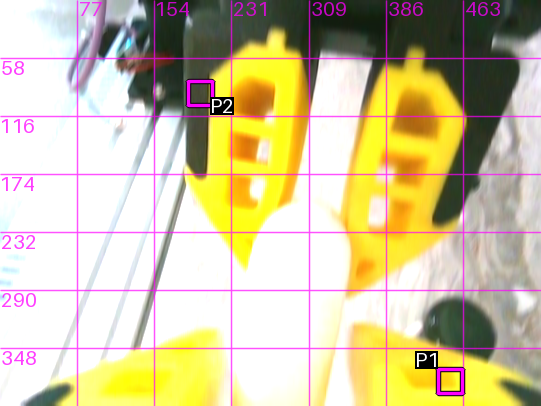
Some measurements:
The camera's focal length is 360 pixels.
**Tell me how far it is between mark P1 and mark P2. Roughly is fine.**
About 0.08 meters.

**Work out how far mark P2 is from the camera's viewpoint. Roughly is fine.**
About 0.08 meters.

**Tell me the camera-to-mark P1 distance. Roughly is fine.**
About 0.07 meters.

